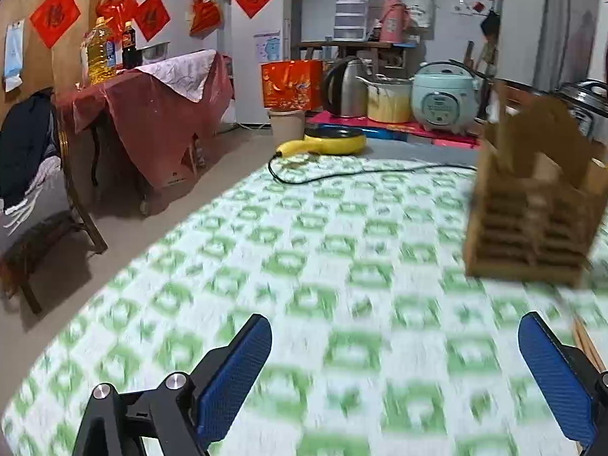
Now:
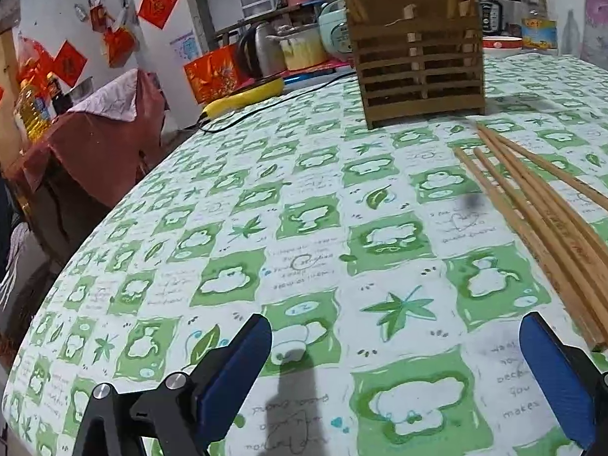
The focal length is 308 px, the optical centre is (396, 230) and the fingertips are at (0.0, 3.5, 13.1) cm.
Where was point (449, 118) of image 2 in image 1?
[544, 289]
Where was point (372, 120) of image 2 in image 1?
[473, 271]
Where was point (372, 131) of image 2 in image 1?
[472, 286]
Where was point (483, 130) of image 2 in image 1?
[575, 323]
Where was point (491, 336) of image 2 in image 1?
out of view
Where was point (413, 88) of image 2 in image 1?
[524, 253]
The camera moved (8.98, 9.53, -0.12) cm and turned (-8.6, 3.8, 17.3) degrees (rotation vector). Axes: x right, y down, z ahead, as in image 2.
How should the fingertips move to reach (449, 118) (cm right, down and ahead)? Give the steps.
In image 1: (544, 289)
Lens distortion: too large to triangulate
Estimated depth ≈ 32.6 cm
Right of the camera ≈ 6.0 cm
Down from the camera ≈ -12.6 cm
Offset = (right, down, depth) − fingertips = (6.0, -12.6, 32.6) − (0.0, 3.5, 13.1) = (6.0, -16.1, 19.5) cm
Would the fingertips close on that exact spot? no
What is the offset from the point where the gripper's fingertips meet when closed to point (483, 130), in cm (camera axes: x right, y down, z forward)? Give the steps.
In image 1: (575, 323)
Lens distortion: too large to triangulate
Estimated depth ≈ 27.1 cm
Right of the camera ≈ 8.2 cm
Down from the camera ≈ -9.4 cm
Offset = (right, down, depth) − fingertips = (8.2, -9.4, 27.1) − (0.0, 3.5, 13.1) = (8.2, -12.9, 14.0) cm
Would the fingertips close on that exact spot? no
